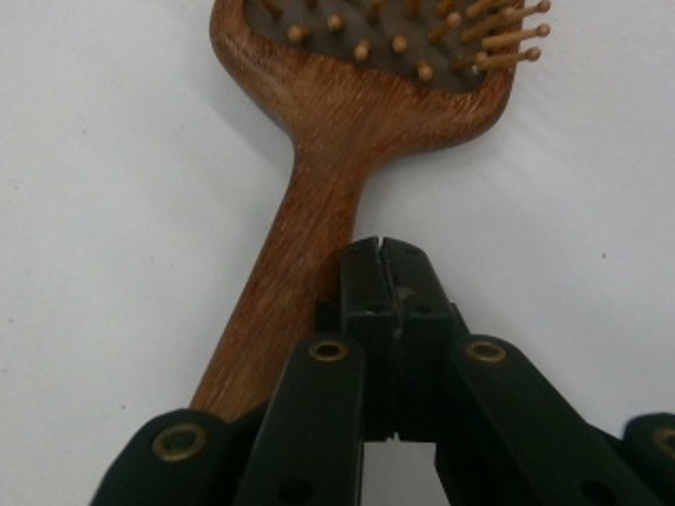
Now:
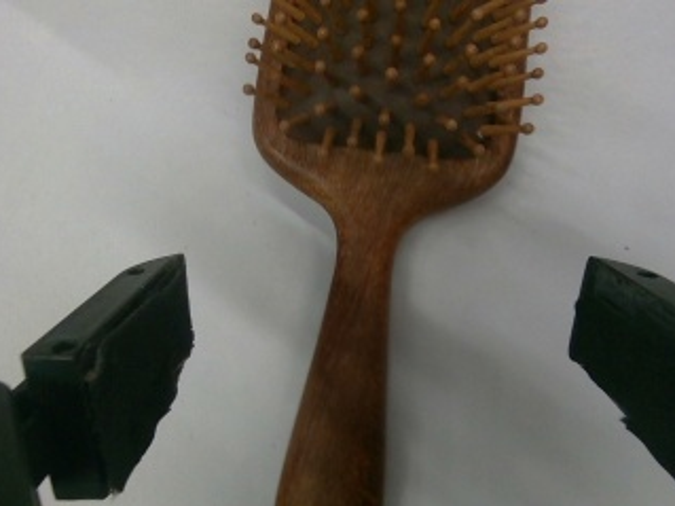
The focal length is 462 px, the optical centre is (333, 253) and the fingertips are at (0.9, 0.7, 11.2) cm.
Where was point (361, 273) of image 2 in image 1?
[321, 193]
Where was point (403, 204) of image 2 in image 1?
[380, 126]
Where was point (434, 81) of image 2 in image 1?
out of view
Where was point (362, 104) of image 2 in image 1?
[346, 3]
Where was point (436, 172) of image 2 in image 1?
[423, 97]
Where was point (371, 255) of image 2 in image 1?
[336, 176]
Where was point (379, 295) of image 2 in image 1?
[340, 225]
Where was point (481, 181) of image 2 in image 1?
[472, 119]
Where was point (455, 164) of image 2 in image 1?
[445, 93]
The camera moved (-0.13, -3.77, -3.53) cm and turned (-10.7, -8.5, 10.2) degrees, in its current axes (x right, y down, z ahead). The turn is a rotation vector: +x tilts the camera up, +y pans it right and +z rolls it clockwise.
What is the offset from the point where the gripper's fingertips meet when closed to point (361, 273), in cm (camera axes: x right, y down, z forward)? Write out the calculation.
Match in image 1: (321, 193)
Lens distortion: small
Corrected for the turn = (321, 193) rotated by (10.7, 8.5, -10.2) degrees = (372, 99)
Shift in y = 99 − 273 = -174 px
Pixels from centre = 99 − 253 = -154 px
Depth = (focal length × move down − pixels from centre × move ahead) ÷ shift = (462 × (-3.77) − (-154) × (-3.53)) ÷ (-174) = (-1741.74 − 543.62) ÷ (-174) = -2285.36 ÷ (-174) = 13.1 cm
Right of the camera = (x − centre x) × depth ÷ focal length = (361 − 333) × 13.1 ÷ 462 = 0.8 cm
Down from the camera = (y − centre y) × depth ÷ focal length = (273 − 253) × 13.1 ÷ 462 = 0.6 cm
Offset = (right, down, depth) − fingertips = (0.8, 0.6, 13.1) − (0.9, 0.7, 11.2) = (-0.1, -0.1, 1.9) cm
Between the fingers? no
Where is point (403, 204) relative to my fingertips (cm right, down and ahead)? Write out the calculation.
Match in image 1: (380, 126)
Lens distortion: small
Corrected for the turn = (380, 126) rotated by (10.7, 8.5, -10.2) degrees = (423, 9)
Shift in y = 9 − 204 = -195 px
Pixels from centre = 9 − 253 = -244 px
Depth = (focal length × move down − pixels from centre × move ahead) ÷ shift = (462 × (-3.77) − (-244) × (-3.53)) ÷ (-195) = (-1741.74 − 861.32) ÷ (-195) = -2603.06 ÷ (-195) = 13.3 cm
Right of the camera = (x − centre x) × depth ÷ focal length = (403 − 333) × 13.3 ÷ 462 = 2.0 cm
Down from the camera = (y − centre y) × depth ÷ focal length = (204 − 253) × 13.3 ÷ 462 = -1.4 cm
Offset = (right, down, depth) − fingertips = (2.0, -1.4, 13.3) − (0.9, 0.7, 11.2) = (1.1, -2.1, 2.1) cm
Between the fingers? no
